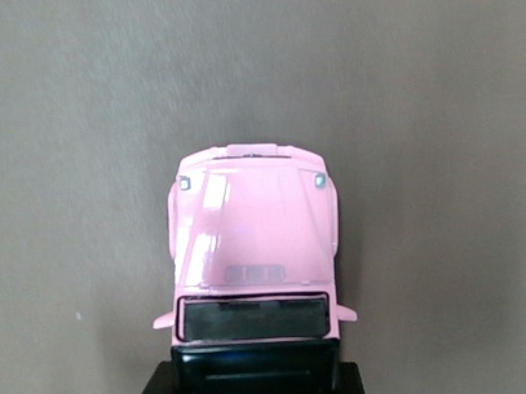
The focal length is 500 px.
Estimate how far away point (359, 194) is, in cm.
17.5
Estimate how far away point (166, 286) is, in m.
0.17
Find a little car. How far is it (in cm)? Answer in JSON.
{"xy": [253, 211], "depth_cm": 13.7}
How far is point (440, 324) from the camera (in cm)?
18.0
